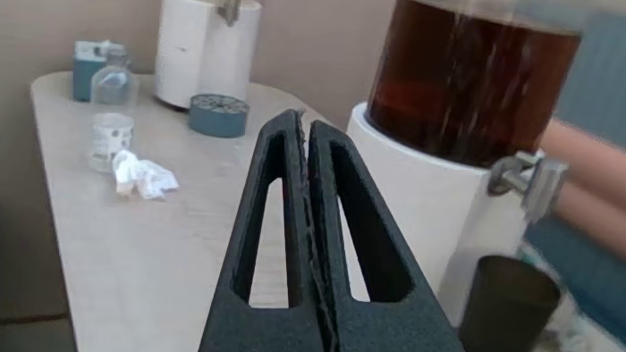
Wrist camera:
How distant is the surface at (x=491, y=180) from the surface at (x=139, y=33)?
Answer: They're about 103.7cm apart.
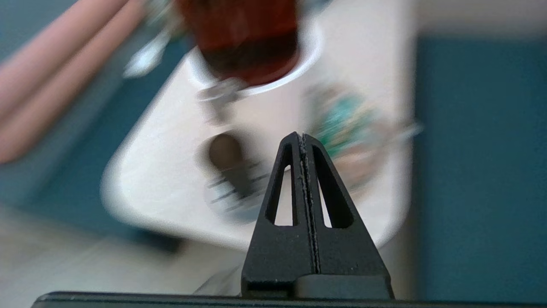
How distant is the surface at (x=58, y=76) from the surface at (x=435, y=60)?
Answer: They're about 141.8cm apart.
